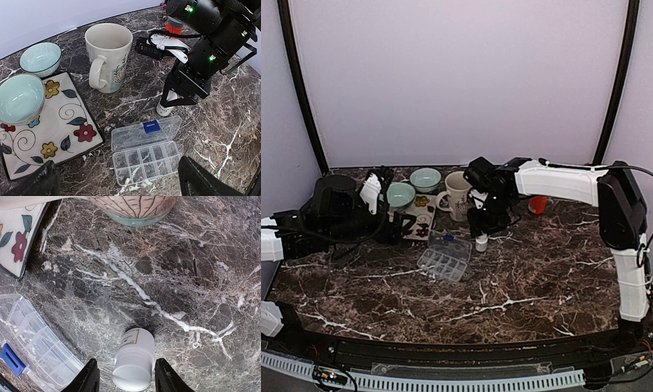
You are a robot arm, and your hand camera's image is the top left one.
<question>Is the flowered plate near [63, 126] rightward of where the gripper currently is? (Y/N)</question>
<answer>N</answer>
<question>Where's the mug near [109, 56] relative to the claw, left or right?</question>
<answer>left</answer>
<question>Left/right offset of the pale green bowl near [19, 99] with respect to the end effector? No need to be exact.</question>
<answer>left: 21 cm</answer>
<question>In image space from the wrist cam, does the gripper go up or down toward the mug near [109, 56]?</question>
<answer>up</answer>
